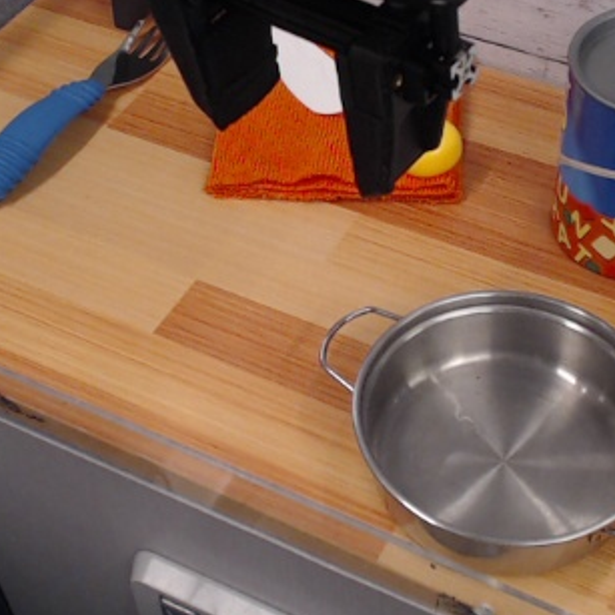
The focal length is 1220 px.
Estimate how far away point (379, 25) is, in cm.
27.0
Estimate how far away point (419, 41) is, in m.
0.27
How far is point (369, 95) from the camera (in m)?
0.28
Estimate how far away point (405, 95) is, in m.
0.28
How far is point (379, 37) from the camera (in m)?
0.27
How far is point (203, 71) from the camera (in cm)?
31.9
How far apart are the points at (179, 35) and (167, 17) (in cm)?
0.5
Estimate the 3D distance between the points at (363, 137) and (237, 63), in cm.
5.8
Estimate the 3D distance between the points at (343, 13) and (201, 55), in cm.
5.0
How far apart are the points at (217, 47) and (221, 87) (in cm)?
1.2
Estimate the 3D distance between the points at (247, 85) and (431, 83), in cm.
7.9
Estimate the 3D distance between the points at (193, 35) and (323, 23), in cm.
4.2
